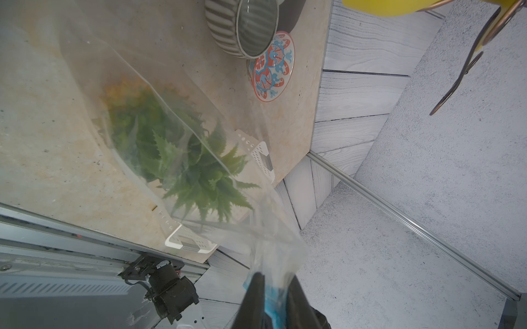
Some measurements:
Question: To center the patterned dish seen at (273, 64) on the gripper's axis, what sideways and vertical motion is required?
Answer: right by 0.8 cm and up by 10.6 cm

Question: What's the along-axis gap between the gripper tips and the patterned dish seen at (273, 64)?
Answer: 37.1 cm

